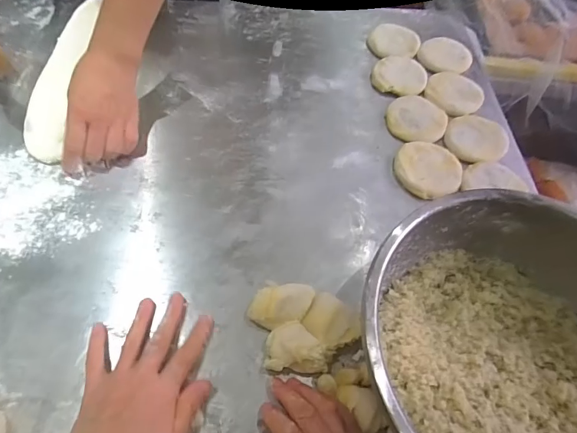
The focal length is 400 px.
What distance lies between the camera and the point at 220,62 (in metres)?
0.64

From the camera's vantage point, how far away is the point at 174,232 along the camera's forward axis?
484 mm

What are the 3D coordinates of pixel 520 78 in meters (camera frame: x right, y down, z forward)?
(0.411, -0.245, 0.709)

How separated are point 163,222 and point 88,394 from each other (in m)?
0.20

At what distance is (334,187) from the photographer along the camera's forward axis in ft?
1.73

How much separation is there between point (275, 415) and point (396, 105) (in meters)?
0.45

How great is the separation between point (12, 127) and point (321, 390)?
20.18 inches

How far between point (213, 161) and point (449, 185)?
0.31 m

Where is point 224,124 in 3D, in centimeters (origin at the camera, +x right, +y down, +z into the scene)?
(-9.1, -13.0, 56.9)

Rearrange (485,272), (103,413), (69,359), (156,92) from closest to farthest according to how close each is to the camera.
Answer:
(103,413), (69,359), (485,272), (156,92)

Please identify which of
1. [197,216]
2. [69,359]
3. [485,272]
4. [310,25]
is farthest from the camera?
[310,25]

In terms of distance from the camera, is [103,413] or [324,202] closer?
[103,413]

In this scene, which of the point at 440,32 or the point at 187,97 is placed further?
the point at 440,32

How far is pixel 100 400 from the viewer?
341mm

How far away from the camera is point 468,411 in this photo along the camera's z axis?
334 millimetres

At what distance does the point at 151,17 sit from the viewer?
19.39 inches

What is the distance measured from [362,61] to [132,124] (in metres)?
0.38

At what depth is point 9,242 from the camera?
45.1 centimetres

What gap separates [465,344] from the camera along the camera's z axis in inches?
15.38

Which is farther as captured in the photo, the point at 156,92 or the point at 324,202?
the point at 156,92

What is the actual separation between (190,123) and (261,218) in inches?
7.17

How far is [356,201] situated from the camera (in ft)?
1.69

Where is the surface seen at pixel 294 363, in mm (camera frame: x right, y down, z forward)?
(6, 138, 378)
